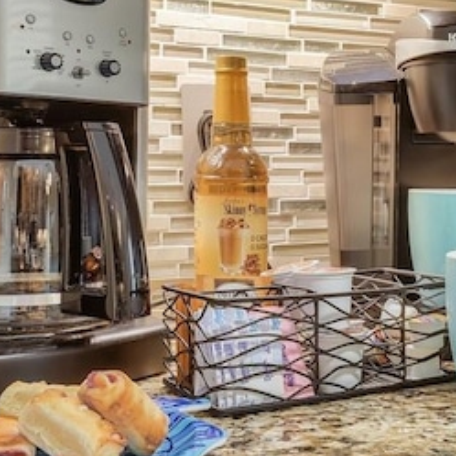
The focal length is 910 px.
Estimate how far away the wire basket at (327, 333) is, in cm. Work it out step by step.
Edges: (166, 349), (446, 326)
Physical span: about 23.7 cm
Span in the image = sqrt((446 - 166)^2 + (349 - 326)^2) = 281 px
Distance = focal length * physical span / span in the image = 910 * 23.7 / 281 = 76.8 cm
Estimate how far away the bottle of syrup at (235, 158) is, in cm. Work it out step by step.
Edges: (229, 56), (229, 283)
Physical span: about 21.2 cm
Span in the image = 283 - 56 = 227 px
Distance = focal length * physical span / span in the image = 910 * 21.2 / 227 = 85.0 cm
